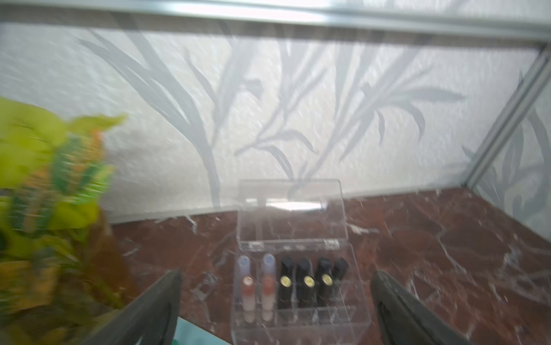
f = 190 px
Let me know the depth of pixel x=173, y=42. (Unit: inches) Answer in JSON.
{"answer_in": 13.2}
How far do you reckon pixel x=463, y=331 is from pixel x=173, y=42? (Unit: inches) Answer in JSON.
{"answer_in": 25.4}
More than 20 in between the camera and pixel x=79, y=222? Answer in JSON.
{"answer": false}
